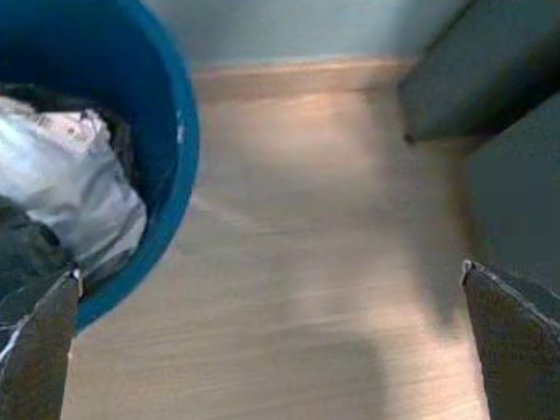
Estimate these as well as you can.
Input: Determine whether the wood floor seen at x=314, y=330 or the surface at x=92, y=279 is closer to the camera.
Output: The closer one is the surface at x=92, y=279.
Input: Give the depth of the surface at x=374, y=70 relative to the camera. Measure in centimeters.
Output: 82.7 cm.
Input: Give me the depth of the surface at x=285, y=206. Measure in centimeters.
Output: I'd say 80.0 cm.
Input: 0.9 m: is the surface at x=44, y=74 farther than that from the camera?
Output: No.
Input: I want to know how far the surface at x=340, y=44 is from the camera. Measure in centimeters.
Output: Looks like 76.7 cm.
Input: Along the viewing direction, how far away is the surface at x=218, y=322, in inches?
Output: It's roughly 29.0 in from the lens.
